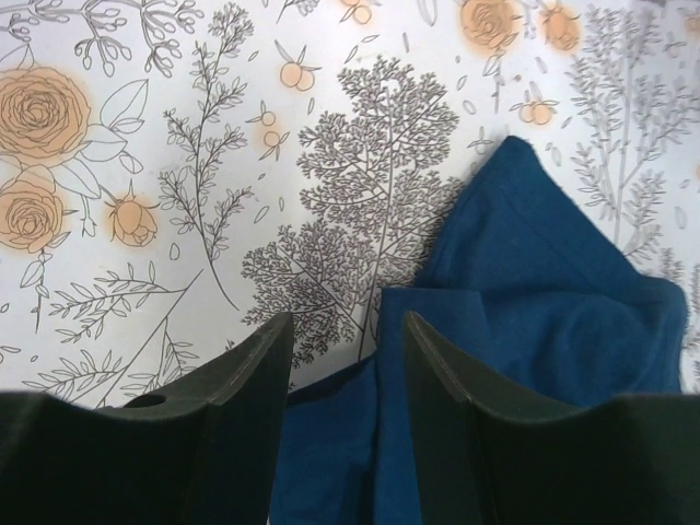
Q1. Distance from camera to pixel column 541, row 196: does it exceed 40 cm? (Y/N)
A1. N

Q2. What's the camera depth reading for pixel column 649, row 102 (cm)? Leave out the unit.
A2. 21.9

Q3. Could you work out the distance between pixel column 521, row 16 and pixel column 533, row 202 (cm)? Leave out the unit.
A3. 9.3

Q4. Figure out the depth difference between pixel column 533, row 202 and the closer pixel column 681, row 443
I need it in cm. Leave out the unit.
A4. 16.9

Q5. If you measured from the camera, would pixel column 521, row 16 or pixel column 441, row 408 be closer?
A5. pixel column 441, row 408

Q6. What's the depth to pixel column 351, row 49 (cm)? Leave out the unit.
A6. 19.3

